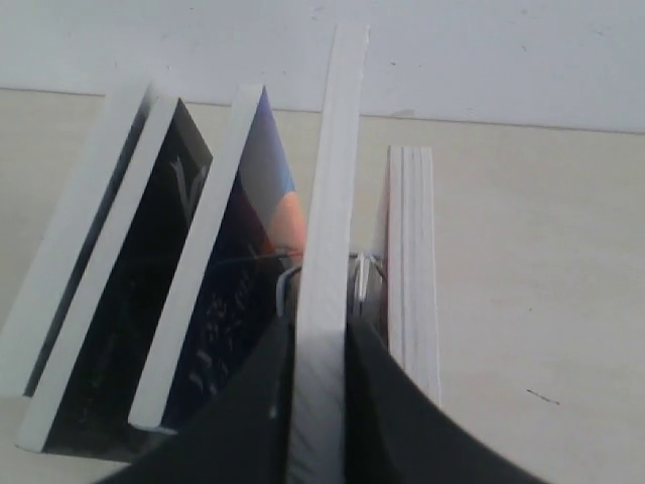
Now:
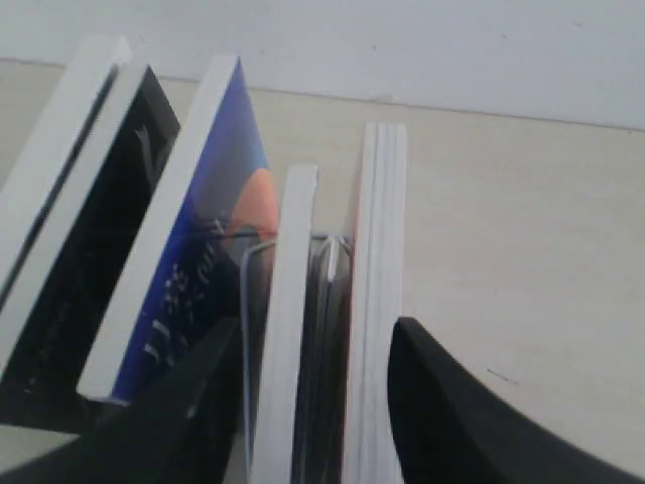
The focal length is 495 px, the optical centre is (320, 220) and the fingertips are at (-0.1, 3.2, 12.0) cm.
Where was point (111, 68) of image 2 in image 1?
[142, 102]
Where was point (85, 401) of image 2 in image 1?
[133, 432]
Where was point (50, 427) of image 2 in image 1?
[102, 456]
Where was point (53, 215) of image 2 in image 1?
[98, 247]
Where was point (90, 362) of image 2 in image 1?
[139, 391]
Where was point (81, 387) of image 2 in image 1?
[131, 417]
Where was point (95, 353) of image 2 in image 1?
[143, 381]
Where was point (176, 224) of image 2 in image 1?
[214, 252]
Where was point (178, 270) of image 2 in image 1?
[217, 297]
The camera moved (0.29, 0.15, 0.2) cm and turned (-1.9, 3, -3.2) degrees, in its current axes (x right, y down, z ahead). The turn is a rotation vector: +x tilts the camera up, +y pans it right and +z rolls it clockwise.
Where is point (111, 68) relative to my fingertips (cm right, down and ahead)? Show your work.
Match in image 1: (142, 102)
Lens distortion: small
With the camera's turn undone = (142, 102) rotated by (1.9, -3, 3.2) degrees = (118, 71)
Shift in x = 118 - 111 = 7 px, too small to triangulate
Depth ≈ 20.9 cm
Right of the camera = (x - centre x) × depth / focal length = (111 - 320) × 20.9 / 495 = -8.8 cm
Down from the camera = (y - centre y) × depth / focal length = (68 - 220) × 20.9 / 495 = -6.4 cm
From the fingertips = (right, down, depth) - fingertips = (-8.8, -6.4, 20.9) - (-0.1, 3.2, 12.0) = (-8.7, -9.6, 8.9) cm
Between the fingers? no
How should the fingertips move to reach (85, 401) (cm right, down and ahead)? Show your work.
Match in image 1: (133, 432)
Lens distortion: small
With the camera's turn undone = (133, 432) rotated by (1.9, -3, 3.2) degrees = (94, 406)
Shift in x = 94 - 85 = 9 px, too small to triangulate
Depth ≈ 19.7 cm
Right of the camera ≈ -9.2 cm
Down from the camera ≈ 7.1 cm
From the fingertips = (right, down, depth) - fingertips = (-9.2, 7.1, 19.7) - (-0.1, 3.2, 12.0) = (-9.1, 3.9, 7.7) cm
Between the fingers? no
